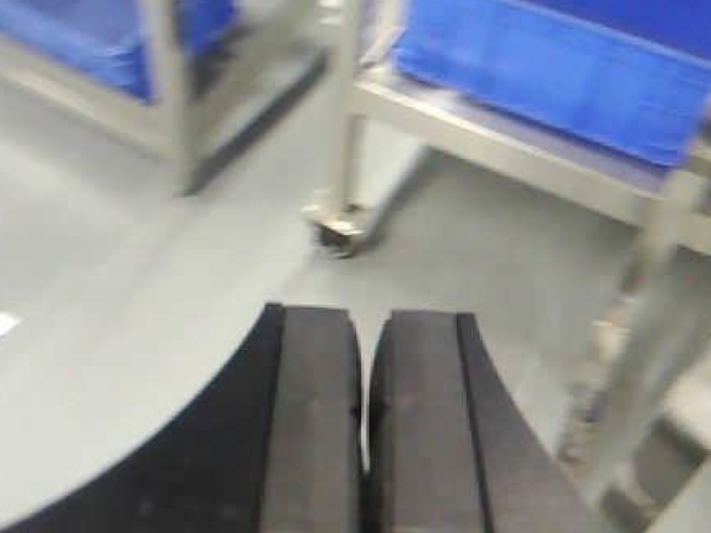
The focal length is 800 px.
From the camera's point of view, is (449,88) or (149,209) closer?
(449,88)

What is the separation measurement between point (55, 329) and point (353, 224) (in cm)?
47.5

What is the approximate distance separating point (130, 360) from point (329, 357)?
3.692 ft

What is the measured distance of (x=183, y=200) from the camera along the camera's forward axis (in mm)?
1338

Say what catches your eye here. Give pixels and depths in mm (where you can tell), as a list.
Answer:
- blue crate (575, 13)
- caster (342, 224): 1260 mm

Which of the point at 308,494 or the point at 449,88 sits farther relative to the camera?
the point at 449,88

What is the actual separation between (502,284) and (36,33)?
81.3 centimetres

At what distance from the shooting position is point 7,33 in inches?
51.64

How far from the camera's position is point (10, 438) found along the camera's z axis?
1.108 meters

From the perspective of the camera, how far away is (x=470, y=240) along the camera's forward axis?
1.365 metres

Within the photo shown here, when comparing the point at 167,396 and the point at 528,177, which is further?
the point at 167,396

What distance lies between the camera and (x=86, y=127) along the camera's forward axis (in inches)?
52.76

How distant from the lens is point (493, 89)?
1004mm

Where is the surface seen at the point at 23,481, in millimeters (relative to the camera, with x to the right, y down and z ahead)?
(-431, 278, 1080)

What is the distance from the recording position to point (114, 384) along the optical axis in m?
1.153

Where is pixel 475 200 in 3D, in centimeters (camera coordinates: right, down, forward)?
(21.4, -11.9, 142.7)

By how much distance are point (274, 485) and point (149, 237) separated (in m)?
1.273

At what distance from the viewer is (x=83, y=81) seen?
1.139 meters
